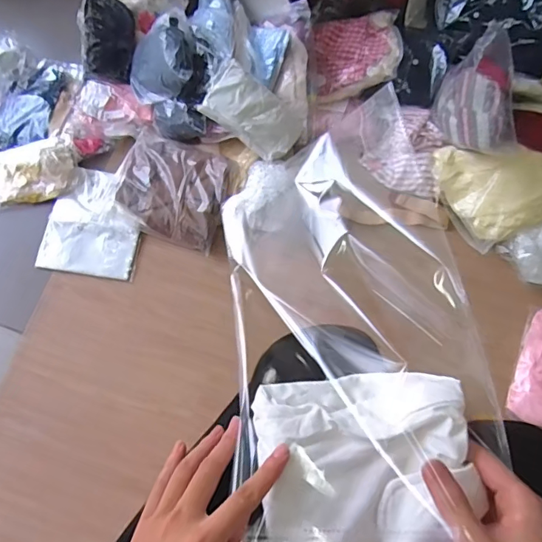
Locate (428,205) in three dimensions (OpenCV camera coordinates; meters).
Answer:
(0.366, -0.152, 1.076)

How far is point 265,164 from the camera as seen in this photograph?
1.04 metres

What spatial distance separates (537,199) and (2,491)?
1.25 metres

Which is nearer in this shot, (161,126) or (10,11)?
(161,126)

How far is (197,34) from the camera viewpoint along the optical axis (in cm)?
106.0

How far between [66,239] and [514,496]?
3.360 feet

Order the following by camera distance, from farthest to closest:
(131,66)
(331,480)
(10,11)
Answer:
(10,11), (131,66), (331,480)

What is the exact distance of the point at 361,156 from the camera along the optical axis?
1129 millimetres

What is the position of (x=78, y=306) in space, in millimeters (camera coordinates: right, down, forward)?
(-423, 78, 1017)

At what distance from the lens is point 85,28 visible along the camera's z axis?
3.737 feet

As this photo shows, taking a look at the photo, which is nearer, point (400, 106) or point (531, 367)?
point (531, 367)

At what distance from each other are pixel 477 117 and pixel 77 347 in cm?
96.6

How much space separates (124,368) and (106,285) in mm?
198

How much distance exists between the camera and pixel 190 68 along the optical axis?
1.04 metres

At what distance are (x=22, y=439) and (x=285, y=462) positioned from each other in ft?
2.53

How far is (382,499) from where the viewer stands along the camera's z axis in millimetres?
355

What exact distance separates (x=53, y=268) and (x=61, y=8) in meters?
0.89

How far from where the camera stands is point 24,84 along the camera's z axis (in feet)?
3.94

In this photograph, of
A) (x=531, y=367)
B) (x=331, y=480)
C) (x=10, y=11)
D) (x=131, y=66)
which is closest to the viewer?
(x=331, y=480)

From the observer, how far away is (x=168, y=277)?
1045 mm

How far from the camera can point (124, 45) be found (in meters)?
1.19

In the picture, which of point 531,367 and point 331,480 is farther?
point 531,367

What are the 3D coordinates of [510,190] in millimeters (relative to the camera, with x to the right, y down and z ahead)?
(521, -176, 1011)
